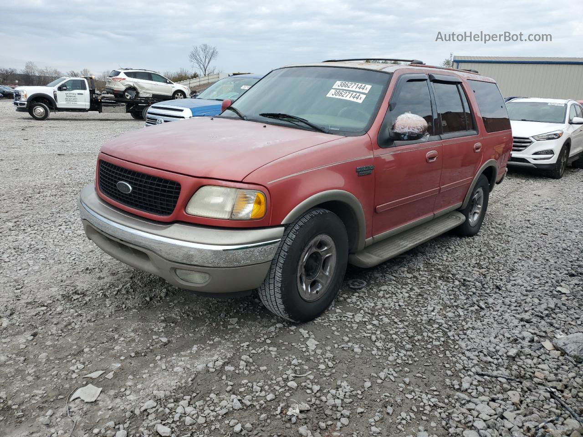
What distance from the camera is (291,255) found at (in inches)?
113

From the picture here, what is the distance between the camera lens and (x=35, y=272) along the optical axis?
12.7 feet

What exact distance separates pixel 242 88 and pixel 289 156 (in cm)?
843

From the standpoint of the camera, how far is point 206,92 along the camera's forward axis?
446 inches

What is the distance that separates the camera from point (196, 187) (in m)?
2.67

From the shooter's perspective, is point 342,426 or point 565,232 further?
point 565,232

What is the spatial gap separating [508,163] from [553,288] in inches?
274

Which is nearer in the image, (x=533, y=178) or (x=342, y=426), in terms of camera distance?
(x=342, y=426)

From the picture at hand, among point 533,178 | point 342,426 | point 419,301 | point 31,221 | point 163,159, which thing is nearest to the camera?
point 342,426

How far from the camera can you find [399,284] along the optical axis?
406cm

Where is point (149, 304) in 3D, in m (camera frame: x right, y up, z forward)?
(-1.08, -0.66, 3.42)

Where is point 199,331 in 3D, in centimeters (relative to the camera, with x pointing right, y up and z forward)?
(-64, -78, 310)

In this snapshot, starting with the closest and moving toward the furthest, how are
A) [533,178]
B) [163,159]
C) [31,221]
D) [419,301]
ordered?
[163,159], [419,301], [31,221], [533,178]

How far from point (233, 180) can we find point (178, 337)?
1.17 m

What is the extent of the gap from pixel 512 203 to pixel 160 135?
639cm

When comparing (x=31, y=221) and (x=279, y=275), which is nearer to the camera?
(x=279, y=275)

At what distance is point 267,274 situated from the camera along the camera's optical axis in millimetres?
2885

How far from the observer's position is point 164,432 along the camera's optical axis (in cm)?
222

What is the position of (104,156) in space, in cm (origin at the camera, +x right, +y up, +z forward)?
(-136, 45, 327)

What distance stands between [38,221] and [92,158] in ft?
16.3

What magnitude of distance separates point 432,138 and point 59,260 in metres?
3.62

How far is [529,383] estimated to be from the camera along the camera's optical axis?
277 centimetres

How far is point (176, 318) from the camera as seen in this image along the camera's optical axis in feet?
10.6
